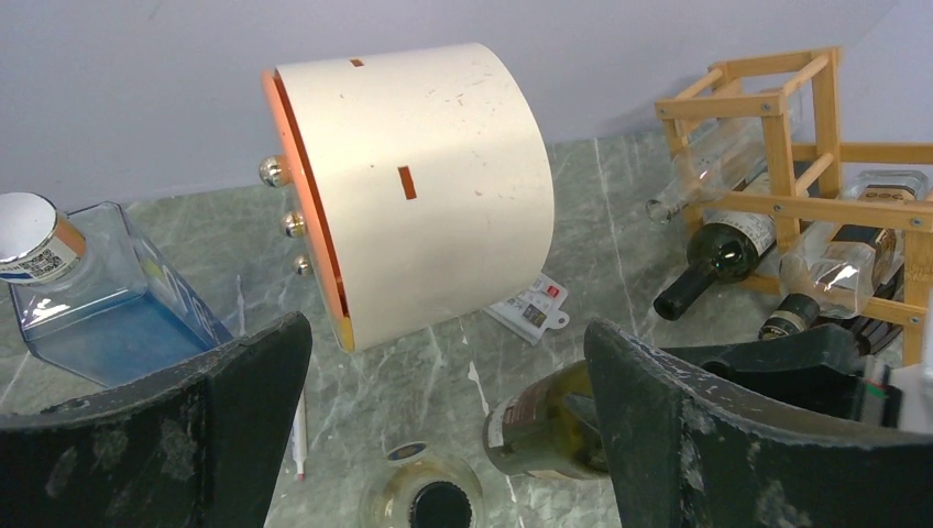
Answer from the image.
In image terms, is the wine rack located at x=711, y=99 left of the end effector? no
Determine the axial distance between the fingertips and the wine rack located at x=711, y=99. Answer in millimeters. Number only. 339
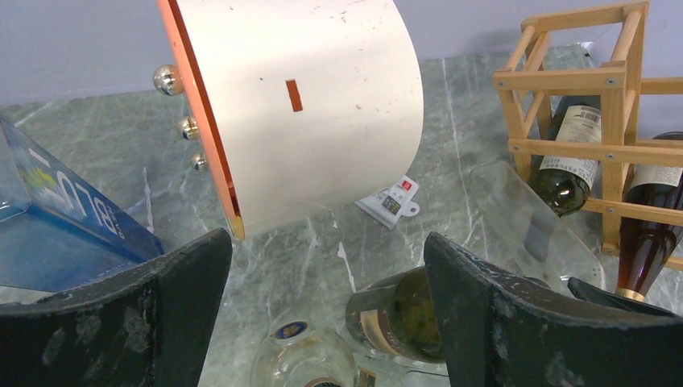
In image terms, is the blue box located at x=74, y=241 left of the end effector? yes
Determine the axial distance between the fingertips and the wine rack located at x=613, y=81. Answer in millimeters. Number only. 221
